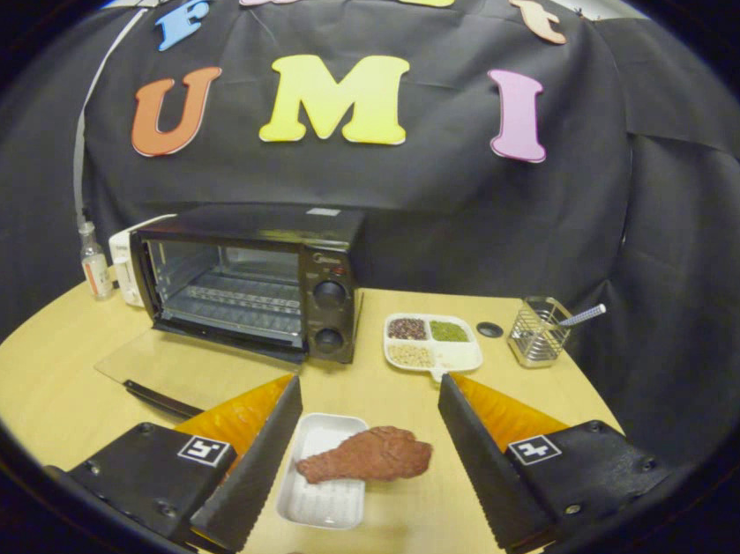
Report the depth value at the dark handle near (158, 398). I need it in cm.
Answer: Its depth is about 22.6 cm.
Estimate depth: the small dark disc near (489, 329). I need it in cm.
Answer: 49.4 cm from the camera.
Distance between the dark handle near (158, 398) and the black toaster oven near (259, 281) please
I need it in cm.
Answer: It's about 34.2 cm.
Estimate the true distance between the small dark disc near (489, 329) and the spot at pixel (301, 94). I need it in cm.
Answer: Estimated: 74.3 cm.
Answer this for the image: the black toaster oven near (259, 281) closer to the camera than the spot at pixel (264, 193)?
Answer: yes
